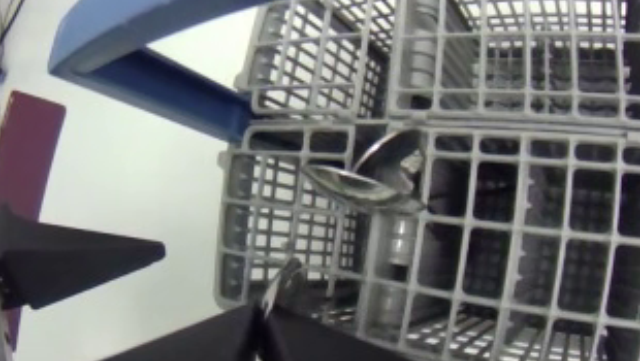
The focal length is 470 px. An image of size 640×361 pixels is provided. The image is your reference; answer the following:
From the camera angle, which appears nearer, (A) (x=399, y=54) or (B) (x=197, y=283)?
(A) (x=399, y=54)

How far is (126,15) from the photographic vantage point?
69mm

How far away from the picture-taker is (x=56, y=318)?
1.492 feet

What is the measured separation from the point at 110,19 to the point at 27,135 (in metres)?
0.62

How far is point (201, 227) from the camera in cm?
35.1

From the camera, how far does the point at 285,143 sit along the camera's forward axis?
177mm

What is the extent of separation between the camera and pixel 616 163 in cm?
11.1

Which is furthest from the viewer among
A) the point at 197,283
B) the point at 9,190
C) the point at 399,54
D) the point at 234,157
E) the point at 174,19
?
the point at 9,190

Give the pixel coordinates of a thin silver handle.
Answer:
(285,275)

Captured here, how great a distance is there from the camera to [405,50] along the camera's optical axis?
0.15 metres

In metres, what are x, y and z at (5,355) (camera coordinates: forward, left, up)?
(0.156, 0.132, -0.075)

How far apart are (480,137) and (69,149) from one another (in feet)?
1.63

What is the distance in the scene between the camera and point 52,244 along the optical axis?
0.18 metres

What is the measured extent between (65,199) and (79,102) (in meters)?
0.12

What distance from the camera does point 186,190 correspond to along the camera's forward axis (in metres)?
0.37

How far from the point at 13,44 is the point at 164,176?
0.58 meters

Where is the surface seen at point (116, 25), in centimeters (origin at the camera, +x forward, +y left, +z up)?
(7.2, 3.4, 2.7)

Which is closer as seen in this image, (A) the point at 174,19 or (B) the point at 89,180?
(A) the point at 174,19
